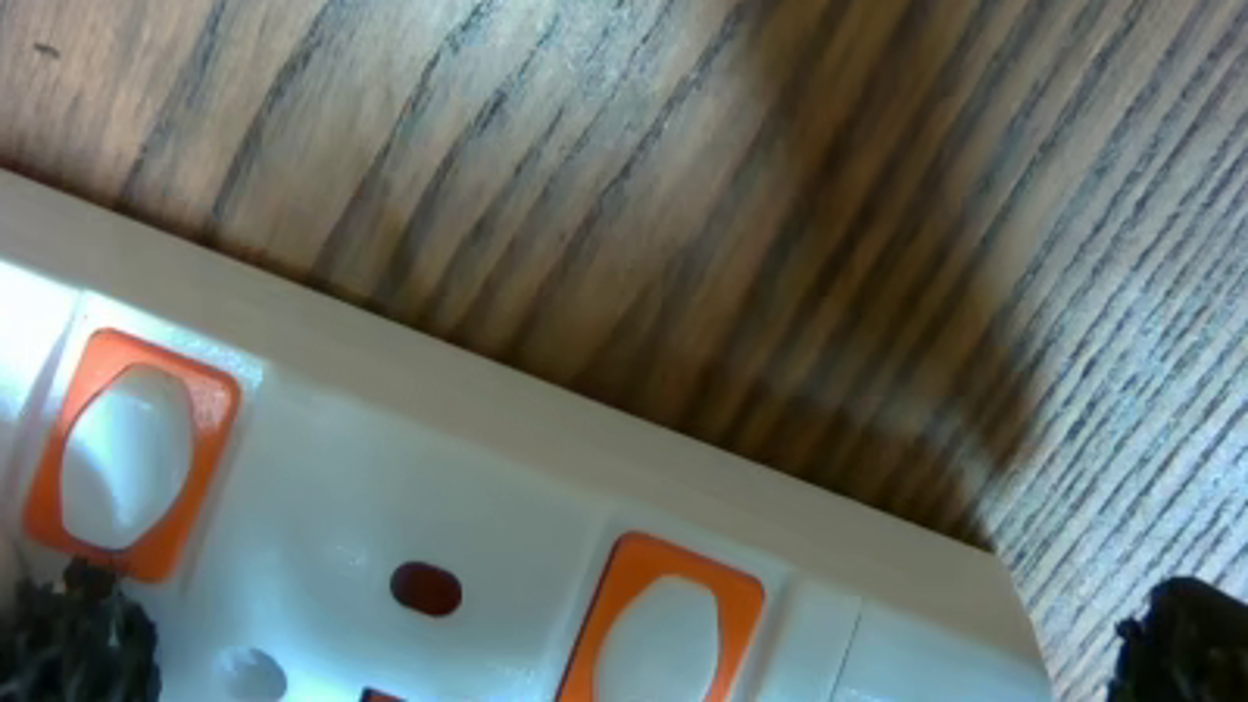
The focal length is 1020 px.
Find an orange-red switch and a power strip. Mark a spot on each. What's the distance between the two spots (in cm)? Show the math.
Orange-red switch: at (672, 622), depth ≈ 9.7 cm
Power strip: at (519, 613), depth ≈ 9.7 cm
Difference across the image ≈ 1.5 cm
Depth difference = 9.7 - 9.7 = 0.0 cm
Distance = sqrt(difference across the image^2 + depth difference^2) = sqrt(1.5^2 + 0.0^2) = 1.5 cm
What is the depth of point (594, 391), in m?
0.12
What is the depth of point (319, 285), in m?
0.11
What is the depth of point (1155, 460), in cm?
11.2
